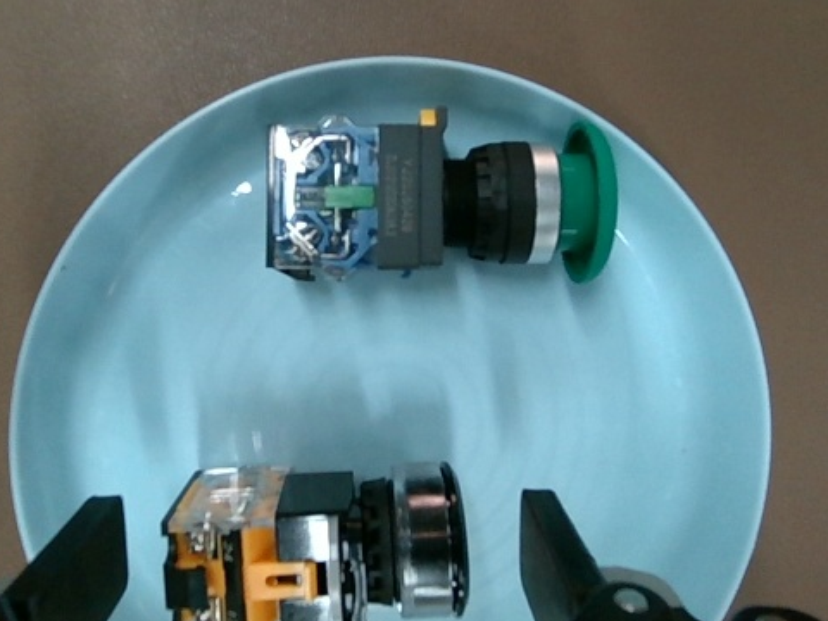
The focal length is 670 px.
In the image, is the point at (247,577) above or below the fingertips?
Below
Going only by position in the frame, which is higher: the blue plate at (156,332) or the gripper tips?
The blue plate at (156,332)
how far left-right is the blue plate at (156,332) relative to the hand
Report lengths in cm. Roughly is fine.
5 centimeters left
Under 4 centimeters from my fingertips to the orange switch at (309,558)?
Yes
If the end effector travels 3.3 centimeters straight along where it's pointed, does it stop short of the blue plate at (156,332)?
No
